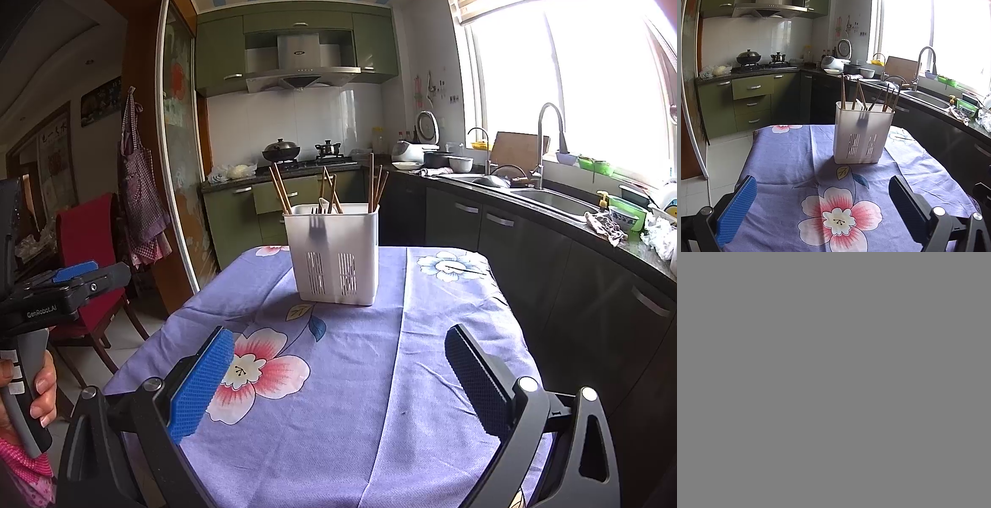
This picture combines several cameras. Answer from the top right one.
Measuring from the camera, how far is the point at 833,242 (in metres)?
0.225

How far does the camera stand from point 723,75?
4.442 feet

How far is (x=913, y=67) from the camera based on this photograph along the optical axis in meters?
1.374

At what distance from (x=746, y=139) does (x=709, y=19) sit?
1.761 meters

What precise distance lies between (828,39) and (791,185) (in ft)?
7.375

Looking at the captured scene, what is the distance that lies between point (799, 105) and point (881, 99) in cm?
128.2

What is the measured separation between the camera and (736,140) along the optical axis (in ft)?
5.566

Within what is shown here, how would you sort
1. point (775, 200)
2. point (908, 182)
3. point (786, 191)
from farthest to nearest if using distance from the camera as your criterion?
point (908, 182) → point (786, 191) → point (775, 200)

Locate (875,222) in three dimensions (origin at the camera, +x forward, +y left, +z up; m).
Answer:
(0.270, -0.083, -0.189)

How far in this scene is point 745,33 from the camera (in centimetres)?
169.6

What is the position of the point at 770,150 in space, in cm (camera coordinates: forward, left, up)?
(45.5, 19.9, -7.2)

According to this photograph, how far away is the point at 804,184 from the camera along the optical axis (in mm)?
349

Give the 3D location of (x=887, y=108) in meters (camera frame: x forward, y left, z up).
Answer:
(0.423, -0.142, 0.049)

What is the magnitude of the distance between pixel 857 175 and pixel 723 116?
1744mm

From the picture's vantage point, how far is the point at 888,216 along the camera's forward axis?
0.932 feet

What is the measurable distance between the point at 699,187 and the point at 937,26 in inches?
106.54

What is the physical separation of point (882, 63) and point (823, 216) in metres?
1.730

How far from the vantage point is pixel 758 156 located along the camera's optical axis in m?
0.420

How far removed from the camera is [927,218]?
0.063 m

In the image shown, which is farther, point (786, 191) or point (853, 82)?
point (853, 82)

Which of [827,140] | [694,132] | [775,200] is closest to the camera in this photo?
[775,200]

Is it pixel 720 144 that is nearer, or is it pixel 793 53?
pixel 720 144

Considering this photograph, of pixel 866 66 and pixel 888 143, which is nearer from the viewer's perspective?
pixel 888 143
